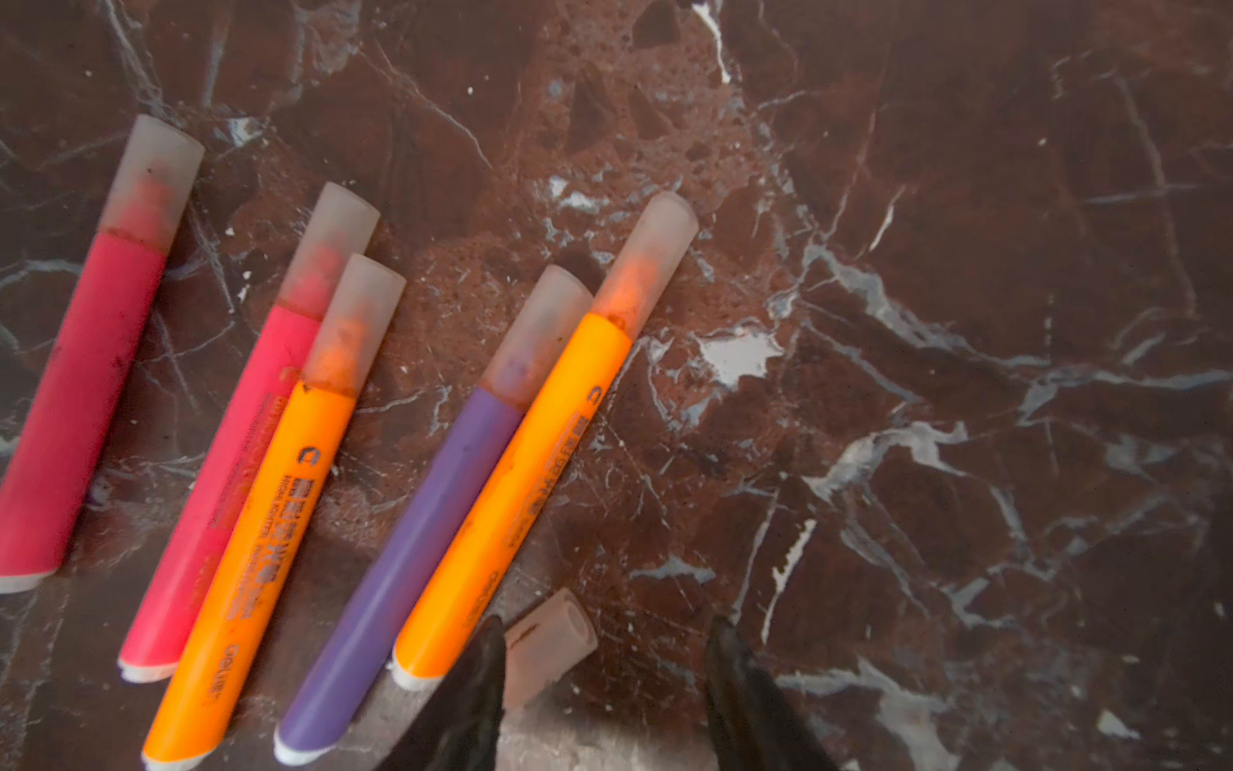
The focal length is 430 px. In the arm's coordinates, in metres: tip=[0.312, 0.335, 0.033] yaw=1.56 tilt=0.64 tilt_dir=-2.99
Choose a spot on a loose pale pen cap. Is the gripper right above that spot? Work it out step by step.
Loose pale pen cap: at (548, 651)
Spot straight below the gripper: (605, 605)
Offset right in the image ≈ -0.015 m
Offset up in the image ≈ -0.011 m
Image right, in the arm's axes = (cos(yaw), sin(yaw)) = (cos(1.56), sin(1.56)) = (0.011, 1.000)
Image up, in the arm's axes = (-sin(yaw), cos(yaw)) = (-1.000, 0.011)
Move = offset right · image right + offset up · image up = -0.015 · (0.011, 1.000) + (-0.011) · (-1.000, 0.011) = (0.011, -0.015) m
New position = tip + move = (0.312, 0.335) + (0.011, -0.015) = (0.323, 0.320) m
Distance to move = √(0.011² + (-0.015)²) = 0.019 m
Lined up (within 0.02 m)? 0.019 < 0.02, so yes
